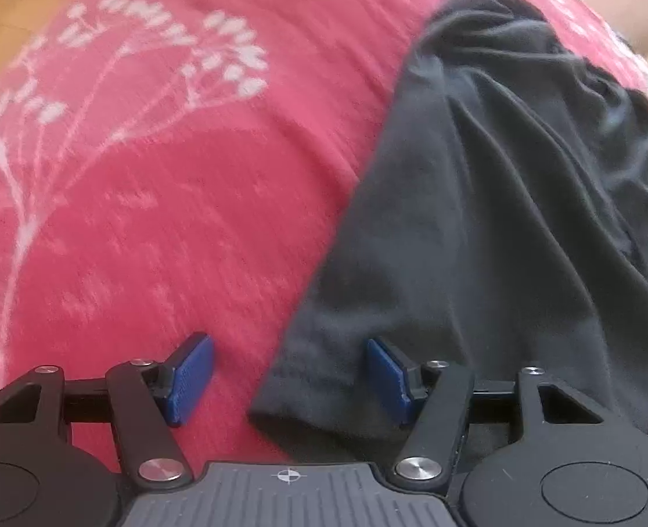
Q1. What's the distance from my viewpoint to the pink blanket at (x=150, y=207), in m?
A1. Approx. 0.17 m.

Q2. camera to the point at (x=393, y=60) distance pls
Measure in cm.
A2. Approx. 26 cm.

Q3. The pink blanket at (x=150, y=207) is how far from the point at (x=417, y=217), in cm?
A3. Approx. 11 cm.

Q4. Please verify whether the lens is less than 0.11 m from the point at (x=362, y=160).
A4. No.

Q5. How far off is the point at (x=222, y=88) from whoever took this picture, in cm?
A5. Approx. 20 cm.

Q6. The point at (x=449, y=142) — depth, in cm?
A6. Approx. 22 cm.

